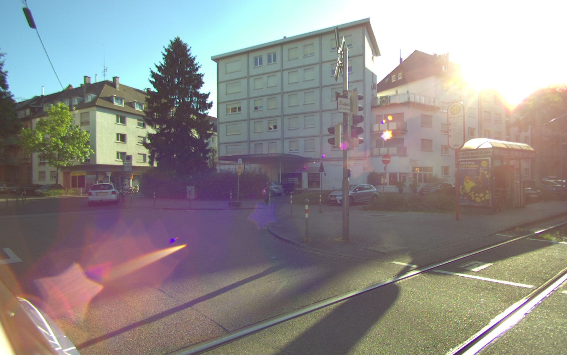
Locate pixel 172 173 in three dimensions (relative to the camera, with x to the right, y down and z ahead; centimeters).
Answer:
(-927, -25, 2559)

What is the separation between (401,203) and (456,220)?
4.56 m

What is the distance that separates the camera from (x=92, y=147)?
140 ft

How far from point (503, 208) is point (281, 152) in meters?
28.0

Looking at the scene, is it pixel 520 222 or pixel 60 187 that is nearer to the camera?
pixel 520 222

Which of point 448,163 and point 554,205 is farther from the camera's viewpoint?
point 448,163

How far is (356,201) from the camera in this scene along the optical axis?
20154 mm

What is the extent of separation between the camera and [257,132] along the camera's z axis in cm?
4017

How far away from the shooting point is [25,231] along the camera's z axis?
11.5 metres

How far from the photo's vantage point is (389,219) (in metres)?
11.0

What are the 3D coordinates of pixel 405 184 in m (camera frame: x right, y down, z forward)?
(15.01, 0.93, 34.87)

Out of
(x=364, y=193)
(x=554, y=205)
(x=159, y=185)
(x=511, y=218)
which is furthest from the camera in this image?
(x=159, y=185)

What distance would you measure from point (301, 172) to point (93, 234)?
1129 inches

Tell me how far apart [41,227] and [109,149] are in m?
34.9

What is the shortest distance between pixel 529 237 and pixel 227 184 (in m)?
19.9

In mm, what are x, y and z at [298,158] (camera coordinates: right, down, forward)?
(2388, -2183, 37222)

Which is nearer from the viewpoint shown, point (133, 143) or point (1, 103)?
point (1, 103)

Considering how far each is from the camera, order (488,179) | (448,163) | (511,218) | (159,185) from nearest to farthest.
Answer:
(511,218)
(488,179)
(159,185)
(448,163)

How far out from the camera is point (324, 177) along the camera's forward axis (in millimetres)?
35718

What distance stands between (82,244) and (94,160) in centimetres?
4051

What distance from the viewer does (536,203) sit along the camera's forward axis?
15.4 meters

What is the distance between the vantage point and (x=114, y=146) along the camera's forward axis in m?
44.9

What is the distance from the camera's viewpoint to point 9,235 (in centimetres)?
1053
